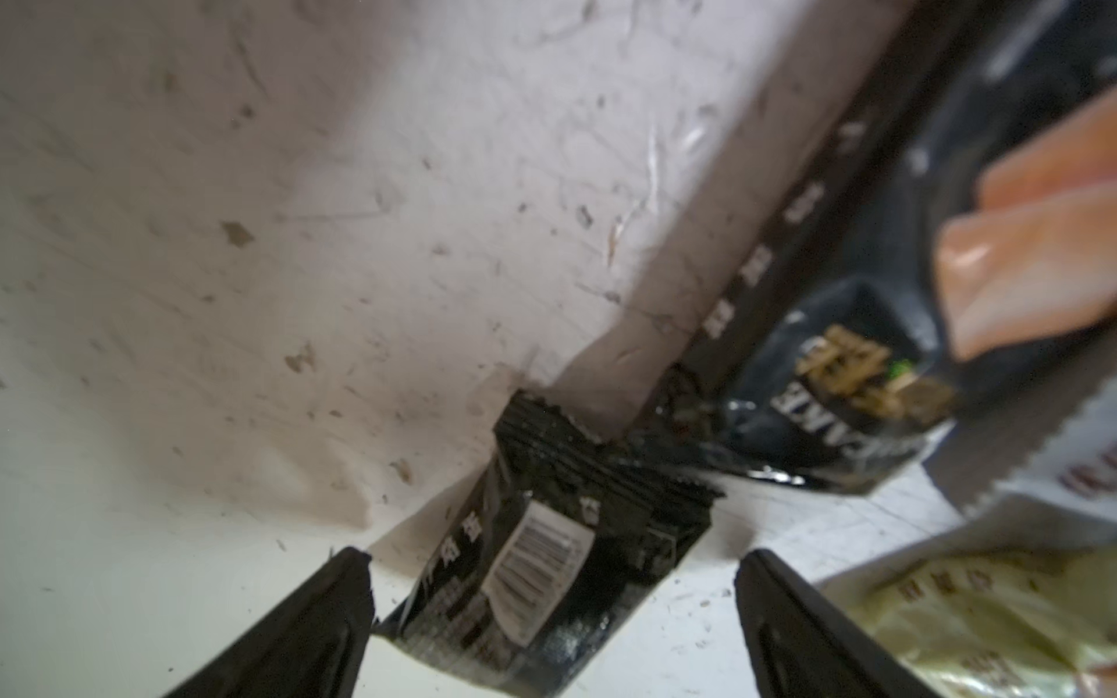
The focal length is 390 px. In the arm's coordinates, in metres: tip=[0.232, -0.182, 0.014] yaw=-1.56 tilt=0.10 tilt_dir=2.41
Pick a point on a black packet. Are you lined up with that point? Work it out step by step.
Black packet: pixel (572, 529)
Going straight down, the gripper lands at: (557, 567)
Error right in the picture ≈ 0.003 m
Error up in the picture ≈ 0.027 m
Picture right, in the arm's axes = (cos(yaw), sin(yaw)) = (cos(-1.56), sin(-1.56)) = (0.011, -1.000)
Picture up, in the arm's axes = (-sin(yaw), cos(yaw)) = (1.000, 0.011)
Move = error right · picture right + error up · picture up = 0.003 · (0.011, -1.000) + 0.027 · (1.000, 0.011) = (0.027, -0.003) m
Goal = tip + move = (0.232, -0.182) + (0.027, -0.003) = (0.259, -0.185) m
Distance to move = √(0.027² + (-0.003)²) = 0.027 m
Lined up (within 0.02 m)? 0.027 ≥ 0.02, so no
